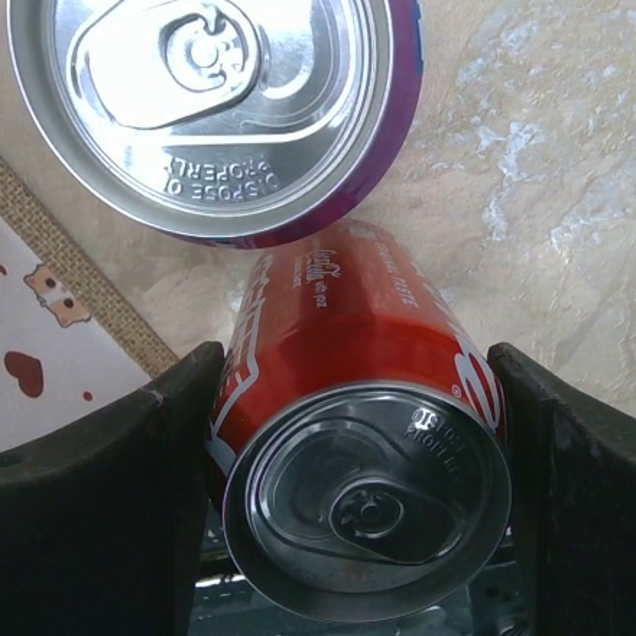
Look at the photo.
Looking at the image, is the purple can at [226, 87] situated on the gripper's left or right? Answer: Left
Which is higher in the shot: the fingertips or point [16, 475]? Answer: The fingertips
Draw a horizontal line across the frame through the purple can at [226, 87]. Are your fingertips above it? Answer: No
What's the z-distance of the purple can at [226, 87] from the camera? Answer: Around 8.1 centimeters
